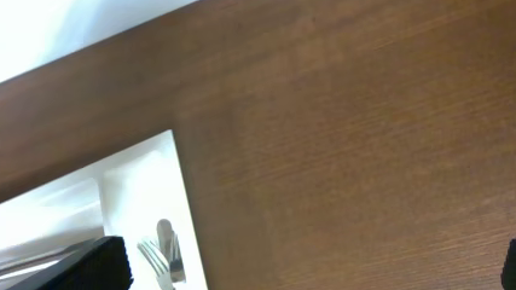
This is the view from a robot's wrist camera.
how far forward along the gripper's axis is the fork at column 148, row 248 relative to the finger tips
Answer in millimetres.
244
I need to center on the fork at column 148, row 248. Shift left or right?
left
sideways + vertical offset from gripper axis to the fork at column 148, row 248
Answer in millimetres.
left: 175, then down: 231
